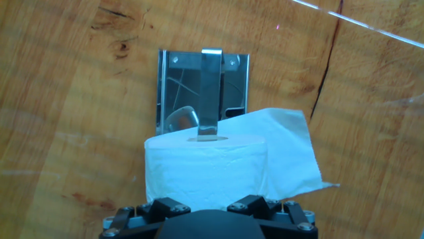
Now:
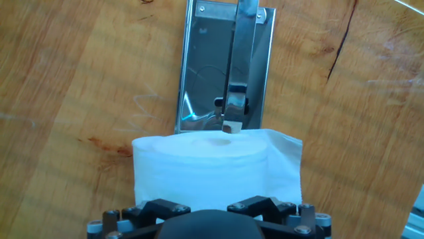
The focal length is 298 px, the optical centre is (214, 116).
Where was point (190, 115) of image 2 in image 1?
hidden
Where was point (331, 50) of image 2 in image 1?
[312, 89]
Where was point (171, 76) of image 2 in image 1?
[150, 127]
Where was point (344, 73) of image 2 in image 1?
[328, 110]
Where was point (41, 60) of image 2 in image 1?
[23, 122]
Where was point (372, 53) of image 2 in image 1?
[356, 88]
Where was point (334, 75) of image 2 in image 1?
[318, 113]
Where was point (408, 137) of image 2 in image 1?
[404, 173]
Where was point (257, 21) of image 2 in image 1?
[229, 68]
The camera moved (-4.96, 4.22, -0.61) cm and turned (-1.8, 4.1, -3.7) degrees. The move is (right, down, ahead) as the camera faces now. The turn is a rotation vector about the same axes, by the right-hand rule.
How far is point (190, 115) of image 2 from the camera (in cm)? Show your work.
Match in image 1: hidden, so can't triangulate
Estimated depth ≈ 33.8 cm
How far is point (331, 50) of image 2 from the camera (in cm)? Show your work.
Match in image 1: (312, 89)
Lens distortion: small
With the camera's turn undone = (312, 89) rotated by (1.8, -4.1, 3.7) degrees = (291, 86)
Parallax in x = 291 - 331 = -40 px
Pixels from centre = 291 - 214 = 77 px
Depth = (focal length · move right - pixels from centre · move ahead) / parallax = (298 · (-4.96) - 77 · (-0.61)) / (-40) = (-1478.08 - (-46.97)) / (-40) = -1431.11 / (-40) = 35.8 cm
